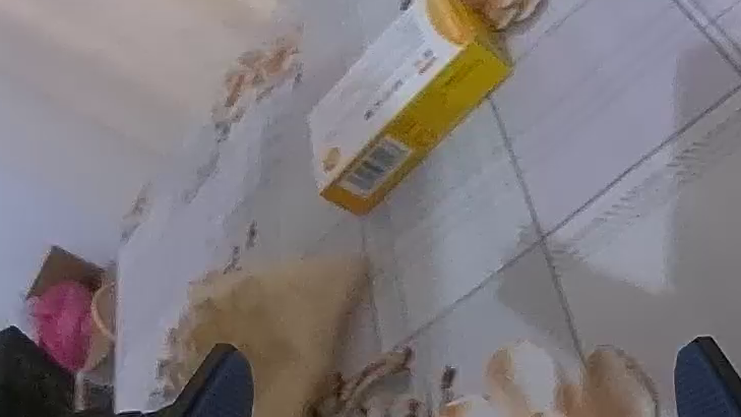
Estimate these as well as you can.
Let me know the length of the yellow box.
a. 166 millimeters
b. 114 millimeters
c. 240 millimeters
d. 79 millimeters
b

